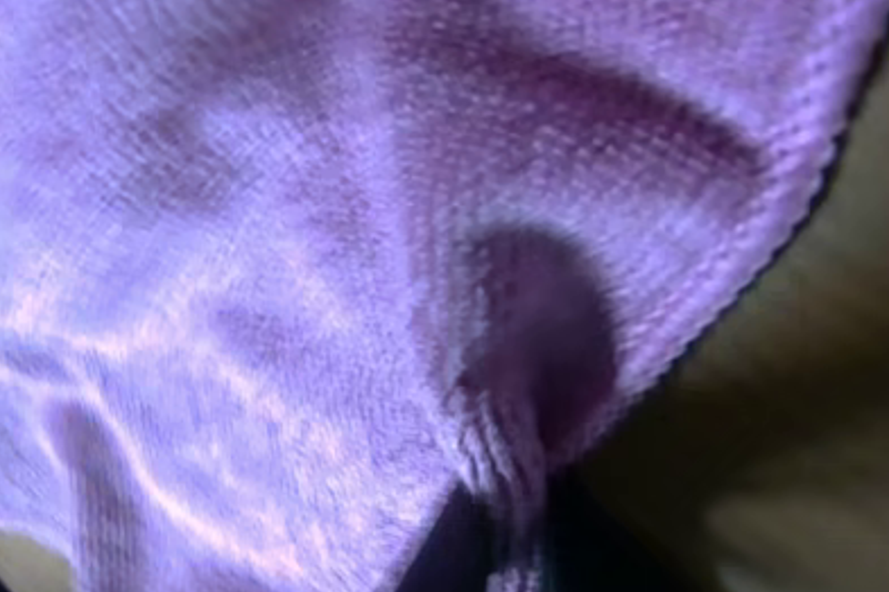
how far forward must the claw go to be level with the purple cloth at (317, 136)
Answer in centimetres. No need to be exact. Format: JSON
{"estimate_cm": 2}
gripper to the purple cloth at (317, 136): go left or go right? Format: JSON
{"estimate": "left"}
